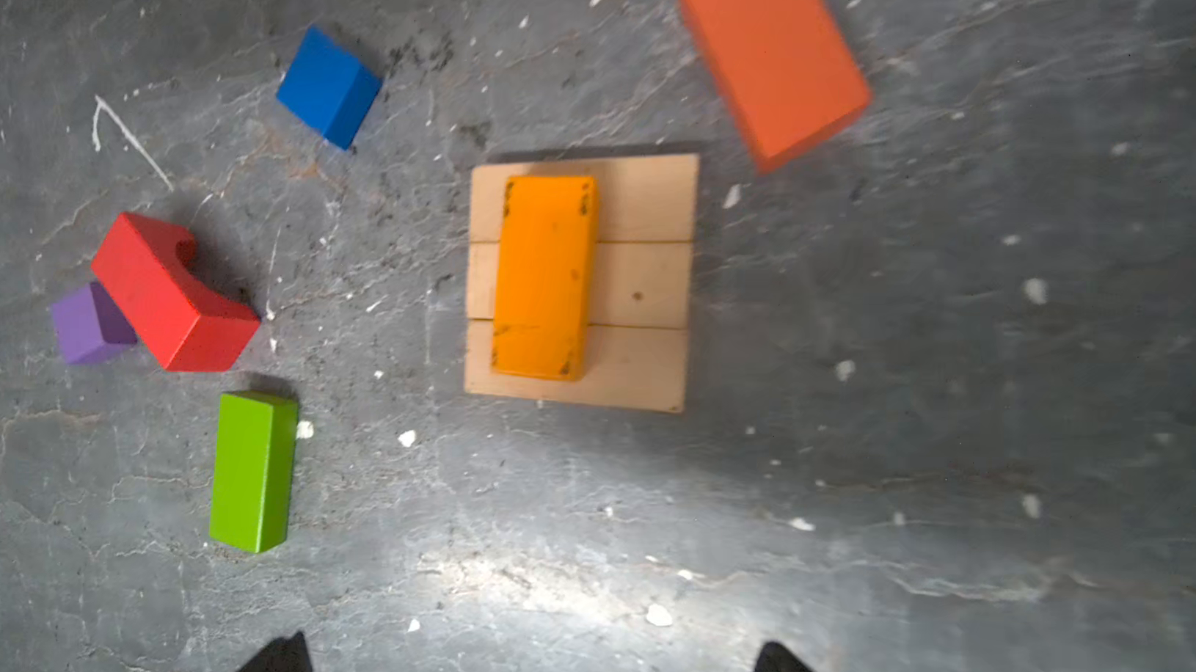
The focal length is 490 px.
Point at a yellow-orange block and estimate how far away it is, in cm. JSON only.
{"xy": [544, 276], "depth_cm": 15.2}
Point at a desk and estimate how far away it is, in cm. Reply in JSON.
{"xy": [921, 550], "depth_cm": 14.8}
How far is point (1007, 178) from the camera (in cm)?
13.8
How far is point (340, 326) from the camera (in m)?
0.207
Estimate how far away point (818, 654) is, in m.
0.157
